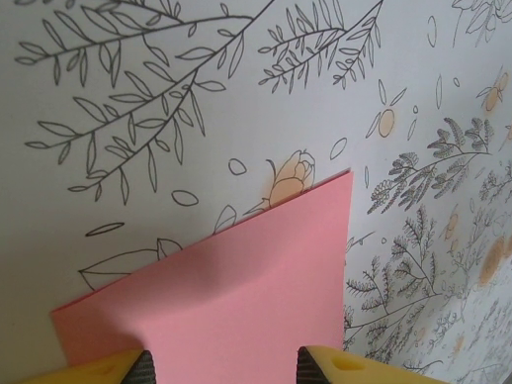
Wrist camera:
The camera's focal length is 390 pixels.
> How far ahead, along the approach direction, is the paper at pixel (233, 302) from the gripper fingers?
0.7 inches
